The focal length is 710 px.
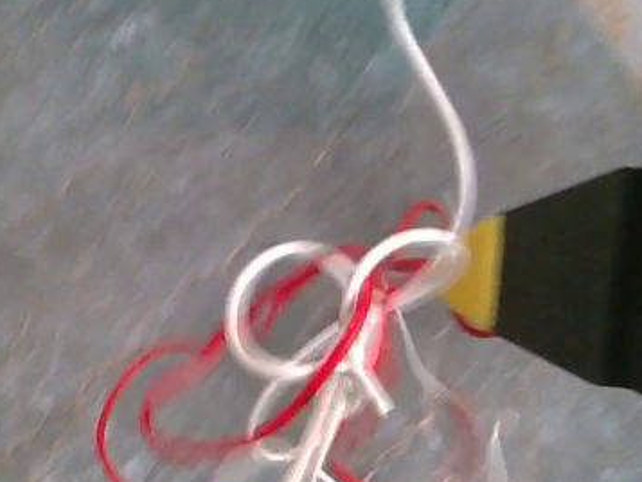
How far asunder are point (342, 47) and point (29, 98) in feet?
0.532

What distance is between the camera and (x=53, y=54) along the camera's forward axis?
245 mm

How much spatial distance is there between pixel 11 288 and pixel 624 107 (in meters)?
0.417

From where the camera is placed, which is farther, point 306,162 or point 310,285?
point 306,162

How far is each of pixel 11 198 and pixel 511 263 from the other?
154 mm

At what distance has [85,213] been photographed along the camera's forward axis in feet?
0.744

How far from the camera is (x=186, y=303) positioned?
23.5 centimetres

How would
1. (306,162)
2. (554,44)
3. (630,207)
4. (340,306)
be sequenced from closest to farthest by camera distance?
(630,207) < (340,306) < (306,162) < (554,44)

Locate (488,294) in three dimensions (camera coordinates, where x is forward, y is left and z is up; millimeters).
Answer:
(220, -49, -16)

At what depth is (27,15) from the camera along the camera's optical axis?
0.246m

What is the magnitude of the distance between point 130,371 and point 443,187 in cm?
18.7

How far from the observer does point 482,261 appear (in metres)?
0.223

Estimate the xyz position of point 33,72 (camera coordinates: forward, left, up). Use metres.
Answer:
(0.238, 0.100, 0.059)

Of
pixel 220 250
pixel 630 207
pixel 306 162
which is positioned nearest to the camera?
pixel 630 207

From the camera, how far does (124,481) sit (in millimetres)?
197

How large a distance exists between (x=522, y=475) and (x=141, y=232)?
181 millimetres

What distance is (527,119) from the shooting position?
1.361 ft

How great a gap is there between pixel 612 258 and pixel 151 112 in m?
0.161

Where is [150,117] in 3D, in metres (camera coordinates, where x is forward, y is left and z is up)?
(0.260, 0.064, 0.046)

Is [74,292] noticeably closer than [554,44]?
Yes

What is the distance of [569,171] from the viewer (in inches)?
16.38

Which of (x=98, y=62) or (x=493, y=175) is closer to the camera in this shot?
(x=98, y=62)

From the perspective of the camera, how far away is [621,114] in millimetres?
482
